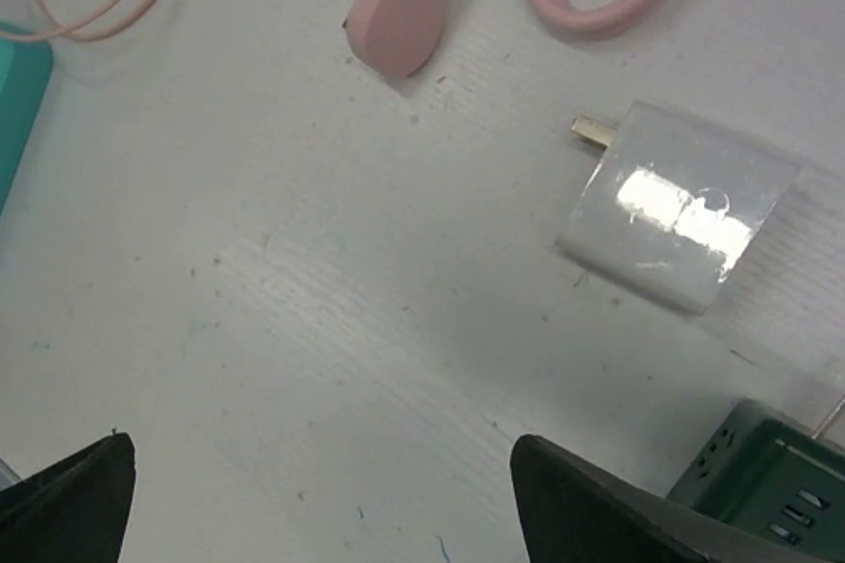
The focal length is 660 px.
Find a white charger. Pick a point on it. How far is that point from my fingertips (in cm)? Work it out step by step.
Where the fingertips would meet: at (322, 450), depth ≈ 14.9 cm
White charger: at (681, 191), depth ≈ 21.6 cm
Forward = object depth - fingertip depth = 21.6 - 14.9 = 6.7 cm
Right of the fingertips ≈ 11.8 cm
Down from the fingertips ≈ -7.7 cm
Total distance = sqrt(forward^2 + right^2 + down^2) = sqrt(6.7^2 + 11.8^2 + (-7.7)^2) = 15.6 cm
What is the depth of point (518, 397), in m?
0.27
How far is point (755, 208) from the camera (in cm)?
20.8
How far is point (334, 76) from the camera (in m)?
0.29
